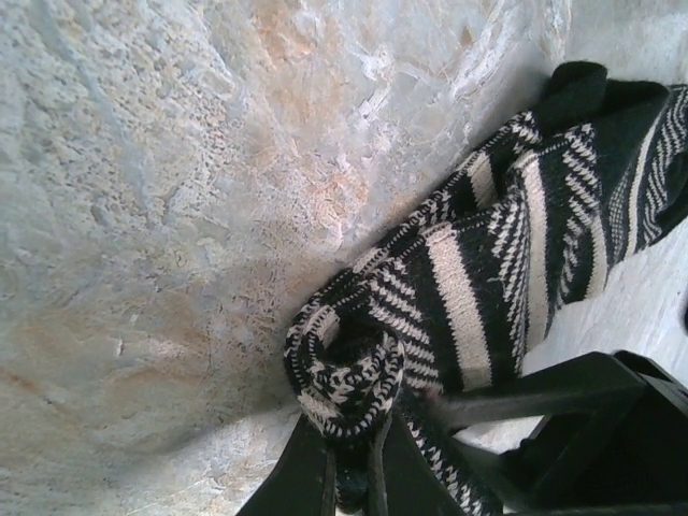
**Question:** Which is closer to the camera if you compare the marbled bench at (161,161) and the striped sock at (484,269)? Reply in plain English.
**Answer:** The marbled bench is closer to the camera.

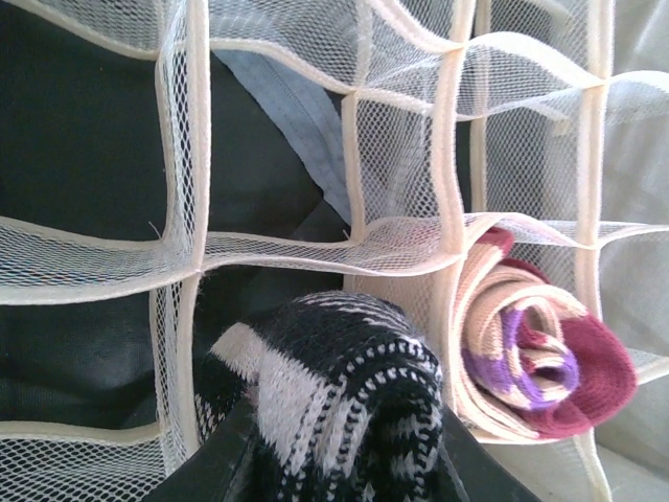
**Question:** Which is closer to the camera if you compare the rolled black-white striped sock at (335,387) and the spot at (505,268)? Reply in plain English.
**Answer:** The rolled black-white striped sock at (335,387) is closer to the camera.

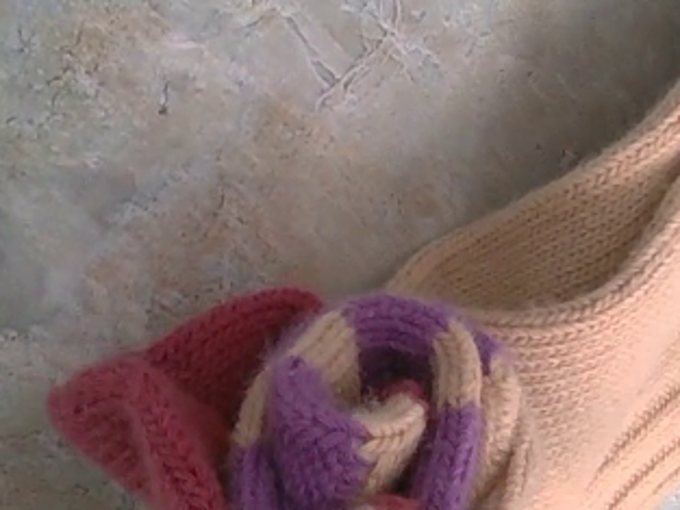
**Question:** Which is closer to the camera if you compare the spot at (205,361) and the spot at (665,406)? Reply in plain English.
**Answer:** The spot at (205,361) is closer to the camera.

